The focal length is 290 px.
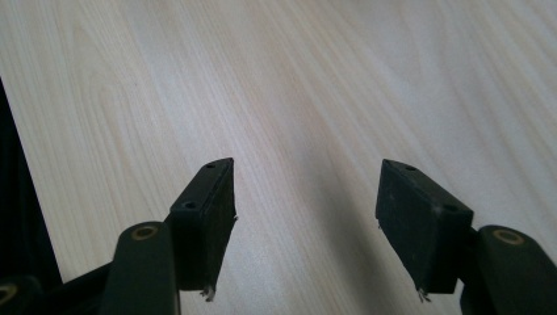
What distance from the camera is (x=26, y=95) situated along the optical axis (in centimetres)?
19.7

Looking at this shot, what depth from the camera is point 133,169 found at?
0.174m

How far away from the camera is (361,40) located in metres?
0.154

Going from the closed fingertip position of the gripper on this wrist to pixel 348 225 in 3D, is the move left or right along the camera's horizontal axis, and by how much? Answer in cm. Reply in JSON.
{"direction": "right", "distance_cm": 2.7}

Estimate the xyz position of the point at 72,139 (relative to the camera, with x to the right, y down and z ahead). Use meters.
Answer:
(-0.134, -0.011, 0.185)

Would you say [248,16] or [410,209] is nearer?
[410,209]

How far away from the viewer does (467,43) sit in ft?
0.468

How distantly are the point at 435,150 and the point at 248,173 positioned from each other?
0.097m

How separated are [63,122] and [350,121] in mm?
185

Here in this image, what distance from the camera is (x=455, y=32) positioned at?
14.4cm

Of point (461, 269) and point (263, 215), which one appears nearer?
point (461, 269)

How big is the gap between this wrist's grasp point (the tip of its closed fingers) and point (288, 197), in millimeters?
44

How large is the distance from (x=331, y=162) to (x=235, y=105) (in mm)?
63

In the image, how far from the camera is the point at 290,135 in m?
0.156

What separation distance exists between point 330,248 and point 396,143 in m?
0.063

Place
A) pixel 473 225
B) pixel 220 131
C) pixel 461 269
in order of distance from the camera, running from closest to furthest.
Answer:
pixel 461 269, pixel 473 225, pixel 220 131

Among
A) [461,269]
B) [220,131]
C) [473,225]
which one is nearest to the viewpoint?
[461,269]

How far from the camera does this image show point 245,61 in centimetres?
16.6

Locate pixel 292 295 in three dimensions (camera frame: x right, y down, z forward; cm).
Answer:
(0.7, 7.2, 14.8)

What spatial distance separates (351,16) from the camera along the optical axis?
15.6 centimetres

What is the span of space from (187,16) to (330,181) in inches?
5.29

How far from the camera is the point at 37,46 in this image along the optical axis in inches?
7.86

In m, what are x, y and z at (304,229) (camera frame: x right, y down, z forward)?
(0.014, 0.038, 0.150)

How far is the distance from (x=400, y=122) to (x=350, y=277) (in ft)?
0.271

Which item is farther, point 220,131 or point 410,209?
point 220,131

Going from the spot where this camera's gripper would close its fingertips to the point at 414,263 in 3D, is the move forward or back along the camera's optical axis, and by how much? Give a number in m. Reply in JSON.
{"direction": "back", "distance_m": 0.035}

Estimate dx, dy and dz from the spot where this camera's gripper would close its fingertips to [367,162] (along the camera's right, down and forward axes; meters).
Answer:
(0.037, -0.004, 0.034)
